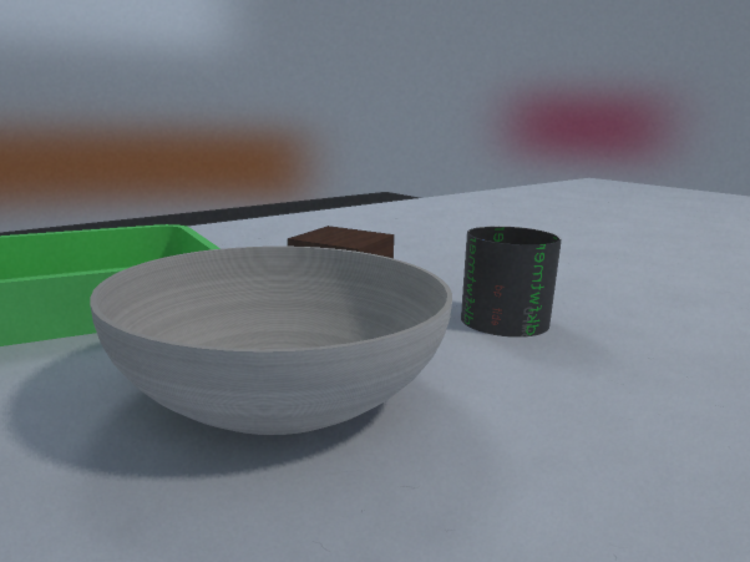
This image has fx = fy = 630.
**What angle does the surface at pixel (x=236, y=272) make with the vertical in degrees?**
14

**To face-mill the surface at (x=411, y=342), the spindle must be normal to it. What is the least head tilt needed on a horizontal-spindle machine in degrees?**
4

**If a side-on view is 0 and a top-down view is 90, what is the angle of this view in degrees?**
16

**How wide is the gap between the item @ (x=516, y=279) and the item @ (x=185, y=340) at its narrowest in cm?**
6.2

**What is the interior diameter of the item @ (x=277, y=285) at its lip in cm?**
14.3

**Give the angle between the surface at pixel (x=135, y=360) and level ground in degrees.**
78

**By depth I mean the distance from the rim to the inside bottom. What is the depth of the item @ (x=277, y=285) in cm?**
4.6

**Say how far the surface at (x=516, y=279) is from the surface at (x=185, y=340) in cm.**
17.9

